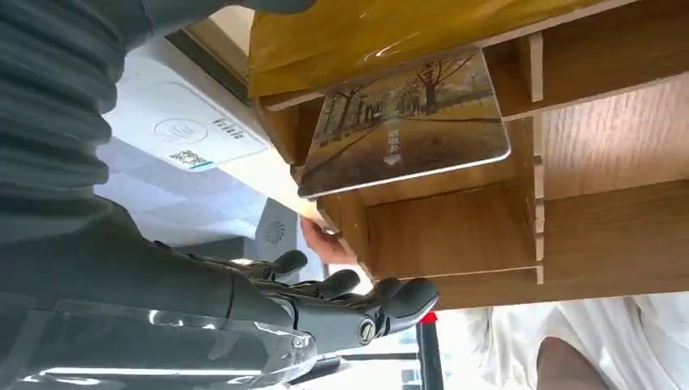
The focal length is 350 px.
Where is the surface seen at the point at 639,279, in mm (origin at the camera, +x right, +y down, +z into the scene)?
(165, 46, 195)

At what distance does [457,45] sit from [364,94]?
0.034m

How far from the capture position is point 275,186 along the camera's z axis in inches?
15.26

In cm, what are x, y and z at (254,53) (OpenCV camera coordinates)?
(-3.6, -5.8, 14.1)

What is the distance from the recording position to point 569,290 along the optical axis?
20.6cm

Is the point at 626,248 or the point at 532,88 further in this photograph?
the point at 626,248

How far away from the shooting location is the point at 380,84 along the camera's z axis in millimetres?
119

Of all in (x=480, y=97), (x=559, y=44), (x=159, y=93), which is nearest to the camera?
(x=480, y=97)

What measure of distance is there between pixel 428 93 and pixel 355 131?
0.024m

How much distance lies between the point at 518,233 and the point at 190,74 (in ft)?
0.659

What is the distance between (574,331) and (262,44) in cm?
71.4

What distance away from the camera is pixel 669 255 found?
19.4cm

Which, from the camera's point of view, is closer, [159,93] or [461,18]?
[461,18]

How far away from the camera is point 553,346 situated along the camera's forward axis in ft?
2.145

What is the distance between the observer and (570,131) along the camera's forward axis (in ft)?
0.604

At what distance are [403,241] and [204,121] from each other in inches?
5.67

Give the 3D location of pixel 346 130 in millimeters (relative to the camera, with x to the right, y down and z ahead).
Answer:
(0, -21, 109)

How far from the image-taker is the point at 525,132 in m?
0.151

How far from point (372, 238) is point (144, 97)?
0.157m

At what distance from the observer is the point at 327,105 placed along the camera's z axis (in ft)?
0.408

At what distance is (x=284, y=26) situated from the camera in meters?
0.138

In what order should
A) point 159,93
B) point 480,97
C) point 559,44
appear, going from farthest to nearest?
point 159,93 → point 559,44 → point 480,97
